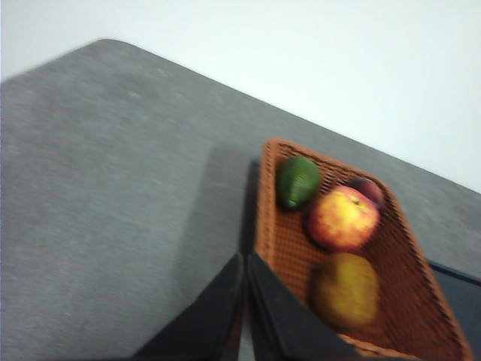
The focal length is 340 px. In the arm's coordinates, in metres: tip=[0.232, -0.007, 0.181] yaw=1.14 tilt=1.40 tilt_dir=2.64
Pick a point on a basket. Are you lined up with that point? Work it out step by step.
Basket: pixel (392, 262)
Where the gripper would land if it went straight down: below the image
Gap right in the image ≈ 0.226 m
Gap up in the image ≈ 0.195 m
Image right, in the arm's axes = (cos(yaw), sin(yaw)) = (cos(1.14), sin(1.14)) = (0.418, 0.909)
Image up, in the arm's axes = (-sin(yaw), cos(yaw)) = (-0.909, 0.418)
Move = gap right × image right + gap up × image up = 0.226 × (0.418, 0.909) + 0.195 × (-0.909, 0.418) = (-0.083, 0.287) m
Target = tip + move = (0.232, -0.007) + (-0.083, 0.287) = (0.149, 0.280) m
Distance to move = √((-0.083)² + 0.287²) = 0.299 m
Lined up (within 0.02 m)? 0.299 ≥ 0.02, so no
